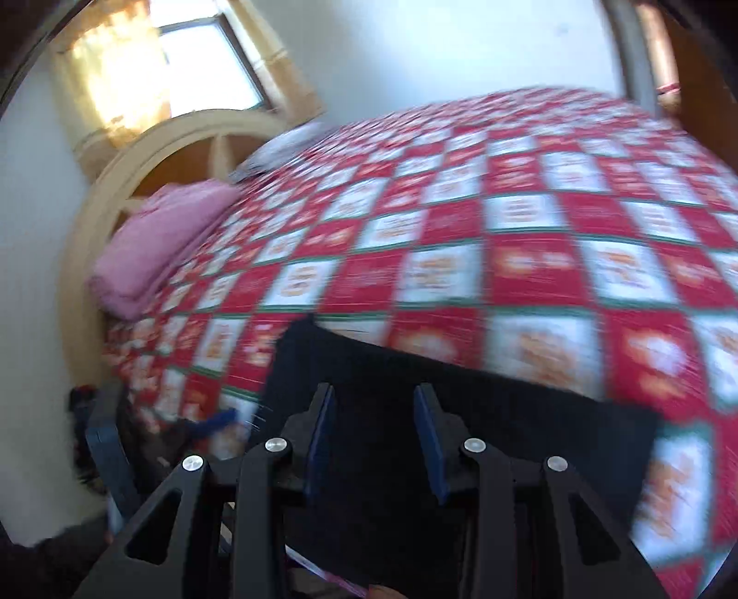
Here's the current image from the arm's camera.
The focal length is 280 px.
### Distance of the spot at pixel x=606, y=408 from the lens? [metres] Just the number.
0.100

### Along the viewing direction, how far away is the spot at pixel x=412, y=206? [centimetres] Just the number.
38.5

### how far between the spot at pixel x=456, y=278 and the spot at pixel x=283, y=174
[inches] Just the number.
35.0

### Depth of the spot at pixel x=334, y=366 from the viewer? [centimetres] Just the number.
20.1

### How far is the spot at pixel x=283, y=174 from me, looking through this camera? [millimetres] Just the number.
891

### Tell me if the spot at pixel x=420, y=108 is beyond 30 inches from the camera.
Yes

